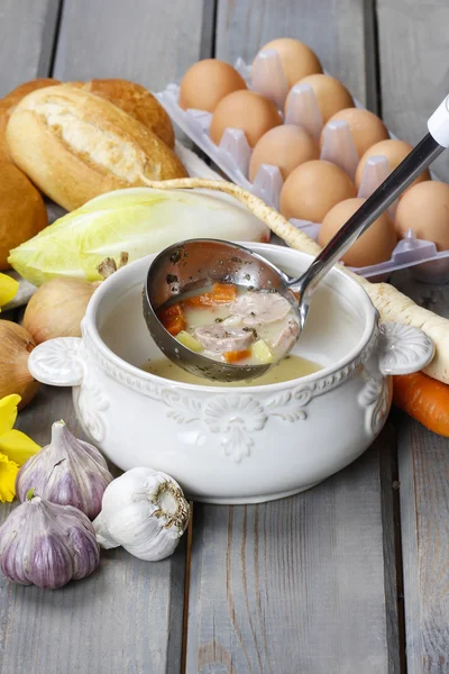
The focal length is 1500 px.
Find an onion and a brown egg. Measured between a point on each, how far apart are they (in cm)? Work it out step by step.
Onion: at (64, 303), depth ≈ 92.1 cm
Brown egg: at (314, 190), depth ≈ 102.0 cm
Gap in the image plane ≈ 17.8 cm
Depth gap = 102.0 − 92.1 = 9.9 cm
Straight-line distance = √(gap in the image plane² + depth gap²) = √(17.8² + 9.9²) = 20.4 cm
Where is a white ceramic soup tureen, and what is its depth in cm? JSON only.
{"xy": [235, 419], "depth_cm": 77.9}
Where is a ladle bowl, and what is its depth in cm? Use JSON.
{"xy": [200, 274], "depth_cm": 89.1}
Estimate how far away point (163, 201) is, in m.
1.024
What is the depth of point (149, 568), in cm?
78.5
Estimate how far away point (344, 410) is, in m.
0.803
